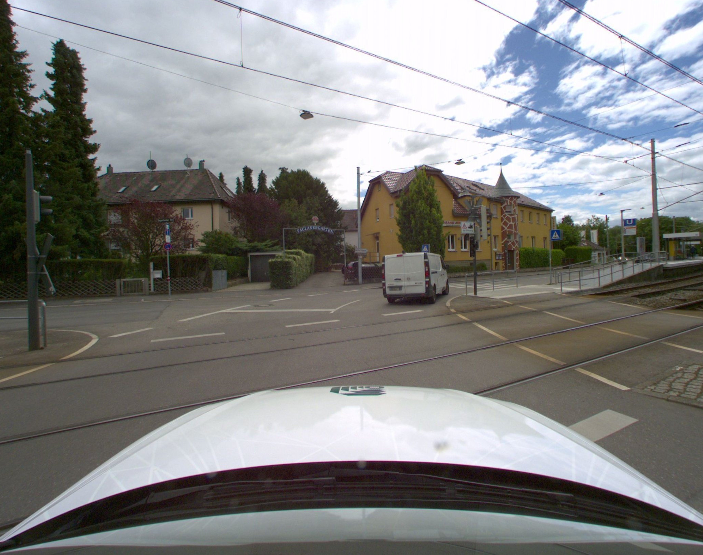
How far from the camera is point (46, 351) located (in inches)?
252

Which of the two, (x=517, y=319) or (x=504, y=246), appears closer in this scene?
(x=517, y=319)

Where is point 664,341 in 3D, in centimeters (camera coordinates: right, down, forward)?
(547, 108, 582)

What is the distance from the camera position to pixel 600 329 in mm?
7057

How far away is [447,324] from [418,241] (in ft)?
67.5

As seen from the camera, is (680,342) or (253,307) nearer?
(680,342)

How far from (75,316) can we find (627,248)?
110 ft

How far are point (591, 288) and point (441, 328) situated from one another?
1298cm

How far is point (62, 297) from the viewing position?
56.5 ft

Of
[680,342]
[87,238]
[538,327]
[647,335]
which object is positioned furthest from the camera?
[87,238]

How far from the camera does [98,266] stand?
59.3 ft

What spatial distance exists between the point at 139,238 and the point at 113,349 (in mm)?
18544

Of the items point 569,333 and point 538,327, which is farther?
point 538,327

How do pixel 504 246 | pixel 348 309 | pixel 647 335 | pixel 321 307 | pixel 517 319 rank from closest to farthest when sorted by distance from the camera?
pixel 647 335, pixel 517 319, pixel 348 309, pixel 321 307, pixel 504 246

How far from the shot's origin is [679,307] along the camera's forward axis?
34.0 feet

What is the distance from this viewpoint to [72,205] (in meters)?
17.8

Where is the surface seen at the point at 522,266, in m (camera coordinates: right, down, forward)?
(18.89, -1.30, 36.38)

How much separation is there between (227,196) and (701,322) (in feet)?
114

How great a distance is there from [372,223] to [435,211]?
967 cm

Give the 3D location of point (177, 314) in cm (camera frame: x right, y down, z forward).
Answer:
(-606, 126, 1163)

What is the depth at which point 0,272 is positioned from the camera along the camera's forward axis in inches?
656

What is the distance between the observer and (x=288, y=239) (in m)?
33.2

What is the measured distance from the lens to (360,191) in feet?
79.2
